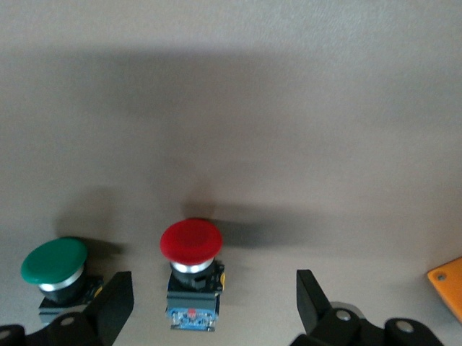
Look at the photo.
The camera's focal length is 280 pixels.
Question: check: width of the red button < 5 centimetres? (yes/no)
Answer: yes

